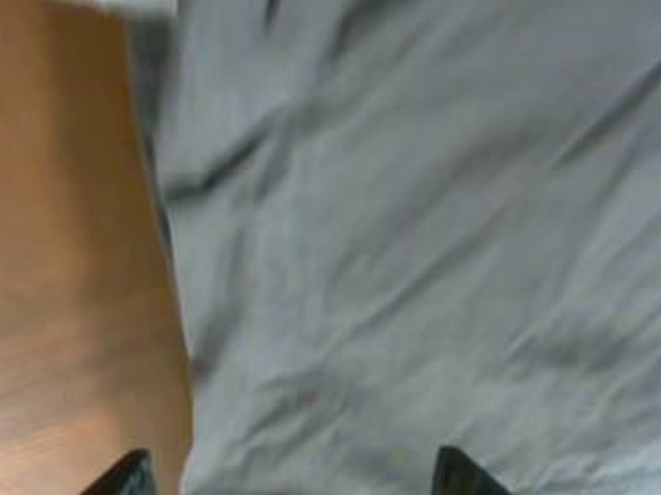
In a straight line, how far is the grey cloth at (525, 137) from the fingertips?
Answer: roughly 17.2 centimeters
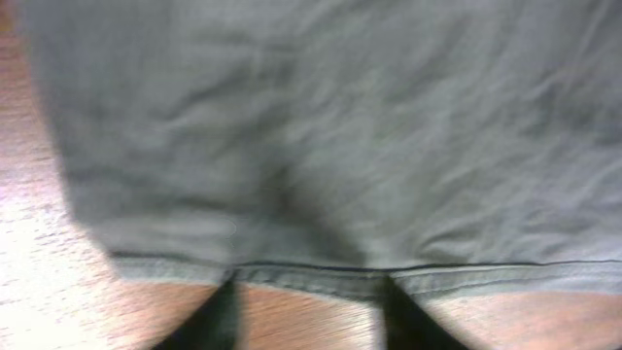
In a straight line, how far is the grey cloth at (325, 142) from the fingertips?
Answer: roughly 4.4 centimeters
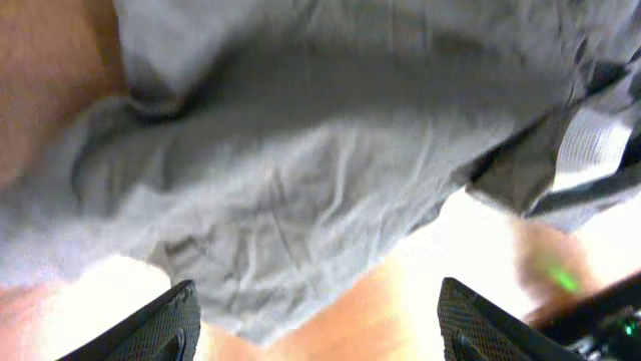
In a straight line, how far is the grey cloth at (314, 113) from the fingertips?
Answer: roughly 11.3 centimeters
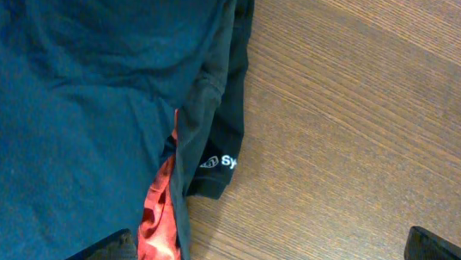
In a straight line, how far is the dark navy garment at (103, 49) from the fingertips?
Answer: roughly 20.1 centimeters
